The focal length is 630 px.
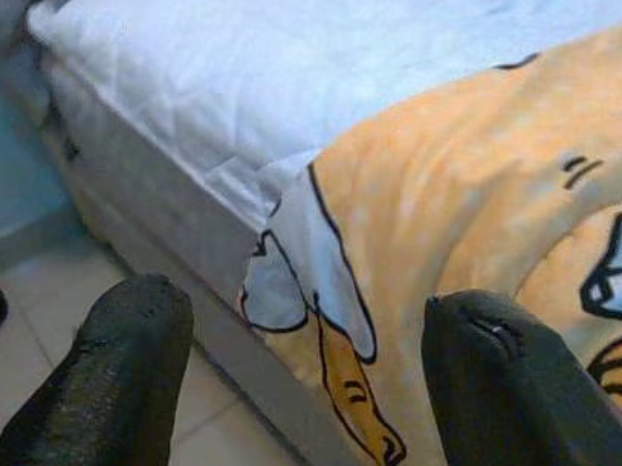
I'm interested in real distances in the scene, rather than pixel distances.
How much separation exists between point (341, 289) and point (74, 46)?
0.689m

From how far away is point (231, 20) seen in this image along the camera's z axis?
833 millimetres

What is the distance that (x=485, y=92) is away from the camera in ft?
1.716

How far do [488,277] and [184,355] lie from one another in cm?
34.7

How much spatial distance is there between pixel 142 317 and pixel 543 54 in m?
0.531

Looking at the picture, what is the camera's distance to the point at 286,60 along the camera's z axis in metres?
0.715

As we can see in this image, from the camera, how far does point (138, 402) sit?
0.067 metres

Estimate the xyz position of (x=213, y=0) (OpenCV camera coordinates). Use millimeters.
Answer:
(-140, -330, 902)

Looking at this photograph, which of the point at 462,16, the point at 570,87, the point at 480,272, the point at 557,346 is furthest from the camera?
the point at 462,16

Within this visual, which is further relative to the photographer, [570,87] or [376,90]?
[376,90]

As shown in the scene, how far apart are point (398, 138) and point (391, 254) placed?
10.7 centimetres

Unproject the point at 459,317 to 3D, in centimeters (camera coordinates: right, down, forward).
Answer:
(2.1, 1.2, 9.2)

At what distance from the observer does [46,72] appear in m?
1.128

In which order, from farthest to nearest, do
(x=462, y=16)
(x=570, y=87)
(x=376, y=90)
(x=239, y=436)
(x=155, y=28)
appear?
1. (x=239, y=436)
2. (x=155, y=28)
3. (x=462, y=16)
4. (x=376, y=90)
5. (x=570, y=87)

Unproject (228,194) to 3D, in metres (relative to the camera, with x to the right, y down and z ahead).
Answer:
(-0.089, -0.039, 0.673)

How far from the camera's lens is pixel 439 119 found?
20.39 inches

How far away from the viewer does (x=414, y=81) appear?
60.7 cm

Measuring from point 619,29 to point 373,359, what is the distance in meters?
0.336

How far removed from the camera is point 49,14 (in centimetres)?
105.5

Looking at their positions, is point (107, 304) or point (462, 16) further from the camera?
point (462, 16)

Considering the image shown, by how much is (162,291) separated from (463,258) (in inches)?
14.17

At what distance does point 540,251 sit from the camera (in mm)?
401

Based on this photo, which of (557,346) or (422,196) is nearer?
(557,346)
